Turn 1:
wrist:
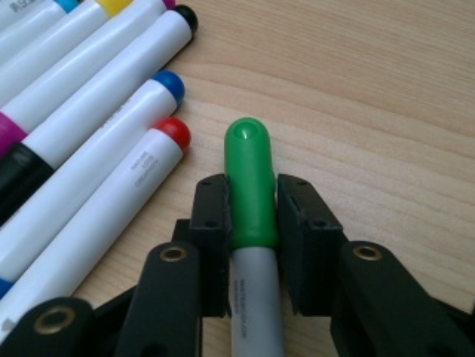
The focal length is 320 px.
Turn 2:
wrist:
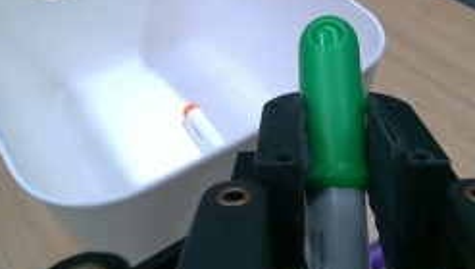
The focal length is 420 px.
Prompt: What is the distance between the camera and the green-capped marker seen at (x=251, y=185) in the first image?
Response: 93 mm

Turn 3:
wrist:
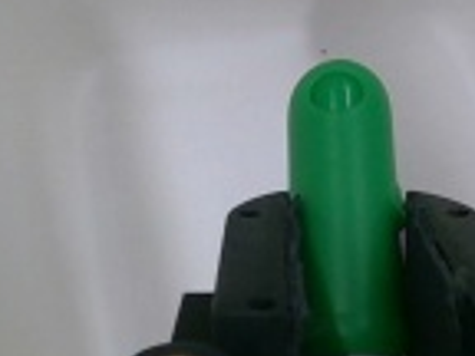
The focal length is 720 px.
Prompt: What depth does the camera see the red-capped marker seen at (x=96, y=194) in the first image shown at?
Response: 100 mm

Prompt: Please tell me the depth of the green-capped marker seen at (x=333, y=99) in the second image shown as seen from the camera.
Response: 99 mm

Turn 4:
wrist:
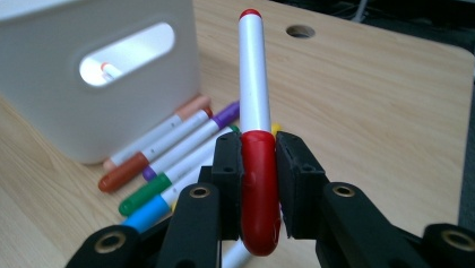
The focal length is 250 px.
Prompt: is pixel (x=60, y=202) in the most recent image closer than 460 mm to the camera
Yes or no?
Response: Yes

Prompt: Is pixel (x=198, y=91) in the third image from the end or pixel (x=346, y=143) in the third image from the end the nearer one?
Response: Pixel (x=346, y=143) in the third image from the end

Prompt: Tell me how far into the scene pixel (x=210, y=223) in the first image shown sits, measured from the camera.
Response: 75 mm

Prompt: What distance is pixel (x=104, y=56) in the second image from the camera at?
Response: 399 mm

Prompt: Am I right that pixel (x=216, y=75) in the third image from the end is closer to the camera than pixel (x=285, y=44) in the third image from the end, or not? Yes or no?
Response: No

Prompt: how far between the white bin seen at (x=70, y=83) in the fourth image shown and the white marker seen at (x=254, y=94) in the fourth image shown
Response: 131 mm

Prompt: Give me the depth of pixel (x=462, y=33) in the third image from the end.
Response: 425 mm

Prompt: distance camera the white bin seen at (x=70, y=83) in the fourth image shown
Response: 170 mm

